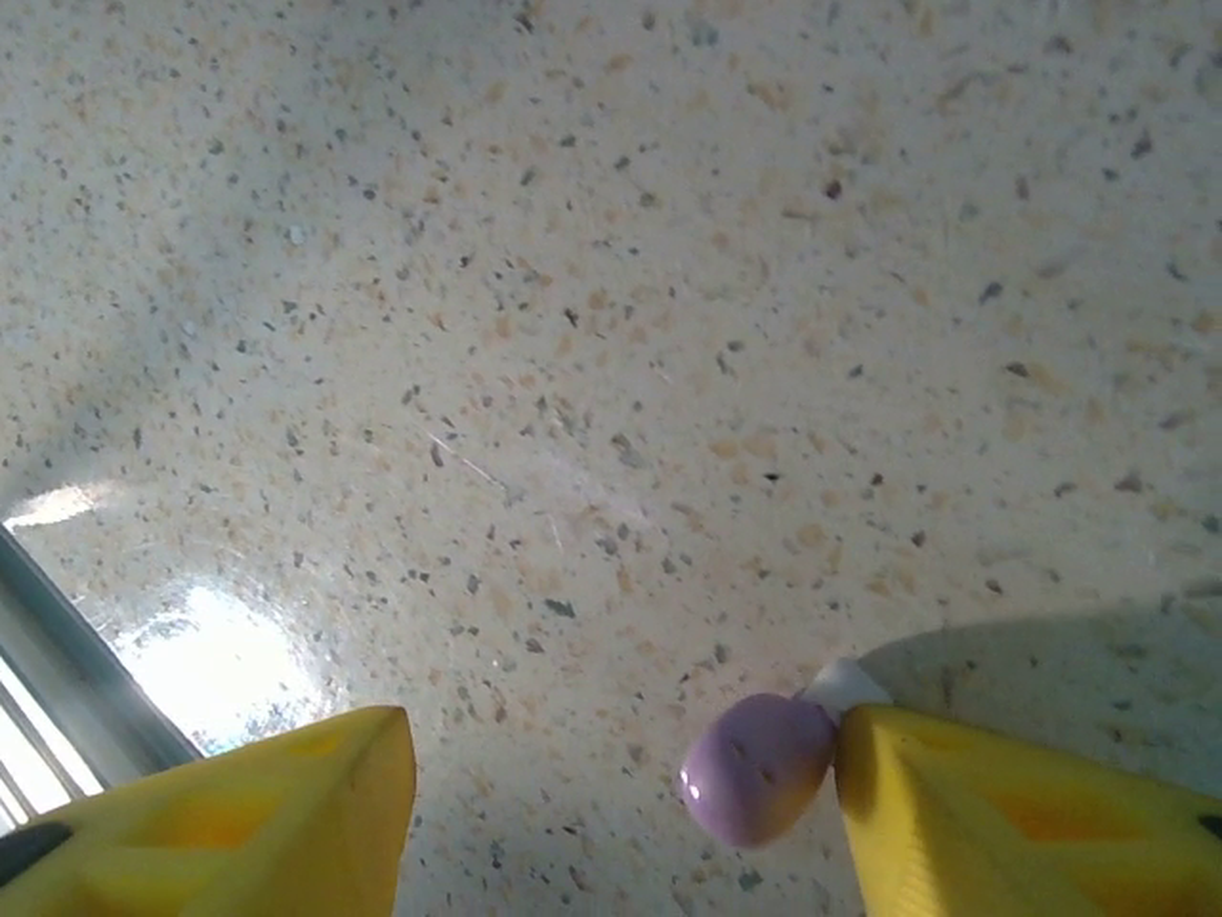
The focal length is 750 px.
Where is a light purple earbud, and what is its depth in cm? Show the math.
Location: (753, 772)
Endpoints: (706, 830), (810, 700)
Span in the image = √((810 − 706)² + (830 − 700)²) = 166 px
Actual span ≈ 2.1 cm
Distance from the camera = focal length × actual span / span in the image = 750 × 2.1 / 166 = 9.5 cm
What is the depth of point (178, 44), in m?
0.151
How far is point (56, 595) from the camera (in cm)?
21.3
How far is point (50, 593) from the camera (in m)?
0.215
